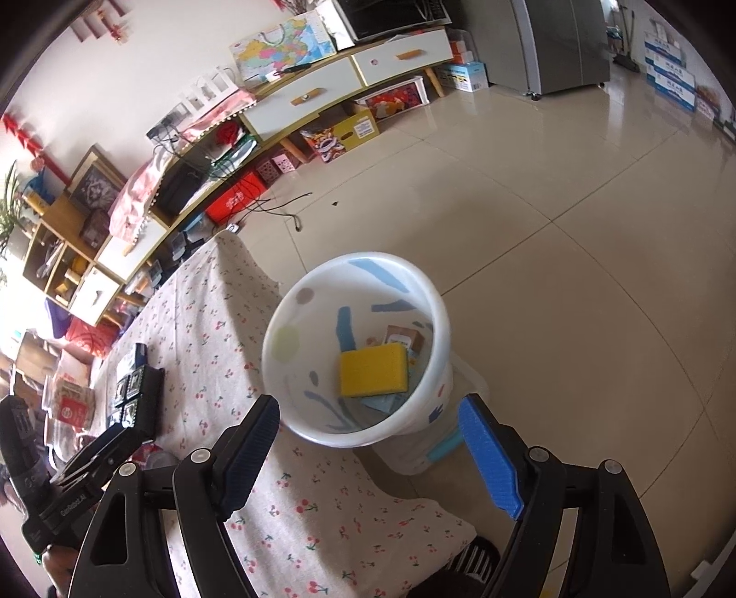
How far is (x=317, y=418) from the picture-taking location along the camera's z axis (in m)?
0.282

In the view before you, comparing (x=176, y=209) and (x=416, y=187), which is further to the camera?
(x=176, y=209)

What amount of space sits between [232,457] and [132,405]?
336mm

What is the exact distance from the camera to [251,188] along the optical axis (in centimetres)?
106.6

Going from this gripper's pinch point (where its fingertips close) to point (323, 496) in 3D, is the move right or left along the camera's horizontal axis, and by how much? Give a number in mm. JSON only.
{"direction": "left", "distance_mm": 42}

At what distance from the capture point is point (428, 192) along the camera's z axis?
2.412ft

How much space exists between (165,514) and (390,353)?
0.365 metres

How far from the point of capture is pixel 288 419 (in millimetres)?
237

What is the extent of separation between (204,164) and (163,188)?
8.33 inches

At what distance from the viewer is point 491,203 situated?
64.4cm

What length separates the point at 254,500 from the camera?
7.93 inches

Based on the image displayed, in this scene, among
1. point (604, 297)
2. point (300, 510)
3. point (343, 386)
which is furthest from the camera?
point (604, 297)

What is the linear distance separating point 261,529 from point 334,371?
0.754 feet

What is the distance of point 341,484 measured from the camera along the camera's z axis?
259 millimetres

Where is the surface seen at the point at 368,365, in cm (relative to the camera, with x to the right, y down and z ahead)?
(-0.2, 5.3, 35.5)

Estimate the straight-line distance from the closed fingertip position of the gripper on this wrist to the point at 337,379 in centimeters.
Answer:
26.1

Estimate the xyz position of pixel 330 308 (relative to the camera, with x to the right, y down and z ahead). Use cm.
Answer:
(-4.8, -1.9, 34.1)

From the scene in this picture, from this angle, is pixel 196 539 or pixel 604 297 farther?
pixel 604 297

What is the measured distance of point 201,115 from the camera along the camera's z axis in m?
0.748

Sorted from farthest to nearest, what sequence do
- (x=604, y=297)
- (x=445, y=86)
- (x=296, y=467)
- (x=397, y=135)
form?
(x=445, y=86) → (x=397, y=135) → (x=604, y=297) → (x=296, y=467)

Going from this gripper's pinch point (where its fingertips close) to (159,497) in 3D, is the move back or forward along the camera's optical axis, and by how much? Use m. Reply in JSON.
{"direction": "back", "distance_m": 0.075}

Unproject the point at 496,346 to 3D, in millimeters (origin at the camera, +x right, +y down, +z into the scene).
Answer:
(239, 42, 497)

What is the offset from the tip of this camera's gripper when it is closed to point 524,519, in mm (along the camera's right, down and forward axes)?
(35, 10, -82)

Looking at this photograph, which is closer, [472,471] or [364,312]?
[364,312]

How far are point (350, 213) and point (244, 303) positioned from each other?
0.553m

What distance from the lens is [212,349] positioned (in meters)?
0.301

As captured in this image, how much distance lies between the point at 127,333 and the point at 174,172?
870mm
